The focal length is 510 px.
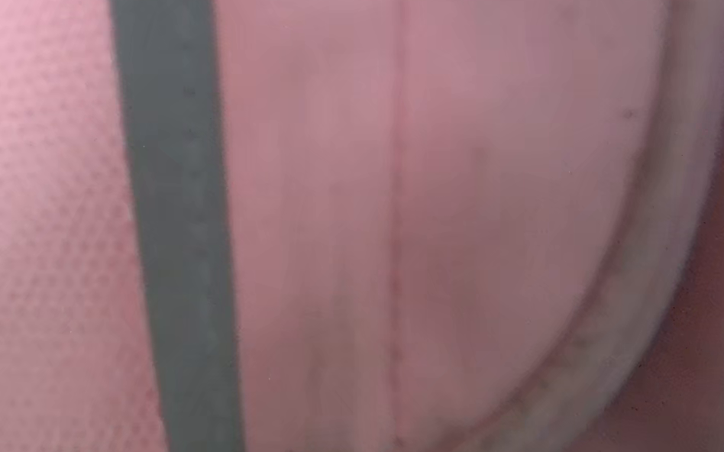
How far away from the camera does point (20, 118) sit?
5.0cm

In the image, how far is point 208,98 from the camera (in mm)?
53

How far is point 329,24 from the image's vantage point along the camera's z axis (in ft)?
0.190

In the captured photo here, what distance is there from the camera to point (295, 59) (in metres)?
0.057

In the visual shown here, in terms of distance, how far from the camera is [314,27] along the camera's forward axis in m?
0.057

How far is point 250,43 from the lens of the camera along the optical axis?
5.5 centimetres

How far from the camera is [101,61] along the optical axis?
0.050 m

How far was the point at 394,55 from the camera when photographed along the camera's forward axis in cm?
6.2

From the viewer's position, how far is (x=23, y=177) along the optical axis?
0.170ft
